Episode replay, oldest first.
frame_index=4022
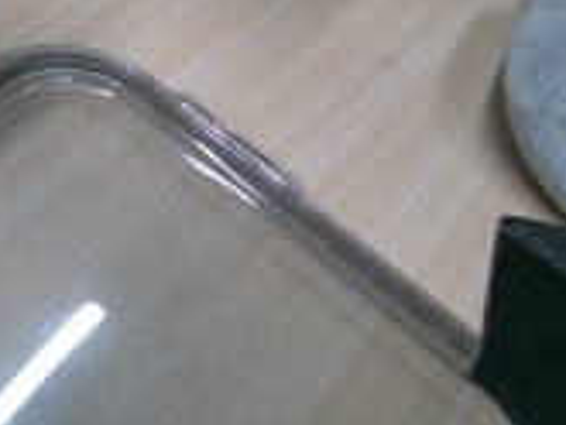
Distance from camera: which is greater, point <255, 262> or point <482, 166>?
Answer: point <482, 166>
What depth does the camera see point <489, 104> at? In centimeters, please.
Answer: 23.9
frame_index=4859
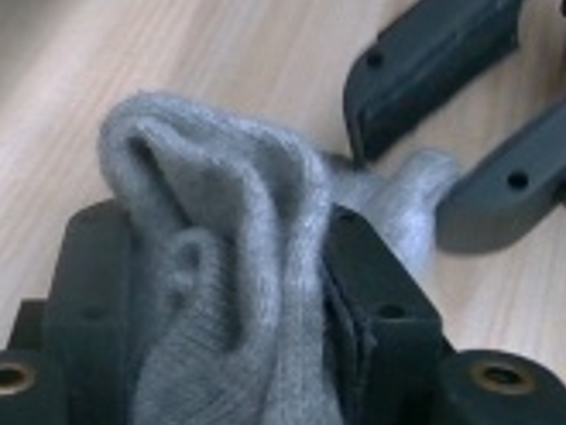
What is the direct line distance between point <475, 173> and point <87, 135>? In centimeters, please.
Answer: 7.0
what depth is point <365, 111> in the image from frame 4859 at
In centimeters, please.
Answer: 13.6
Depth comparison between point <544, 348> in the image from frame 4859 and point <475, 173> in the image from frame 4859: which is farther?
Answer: point <544, 348> in the image from frame 4859
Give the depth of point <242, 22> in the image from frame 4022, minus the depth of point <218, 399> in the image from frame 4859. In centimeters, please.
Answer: 14.8
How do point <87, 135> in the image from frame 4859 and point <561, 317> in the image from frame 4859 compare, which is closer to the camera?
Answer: point <87, 135> in the image from frame 4859
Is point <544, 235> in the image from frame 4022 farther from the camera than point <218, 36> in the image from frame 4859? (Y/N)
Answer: N
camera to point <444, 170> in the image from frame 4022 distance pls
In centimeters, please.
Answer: 21.6
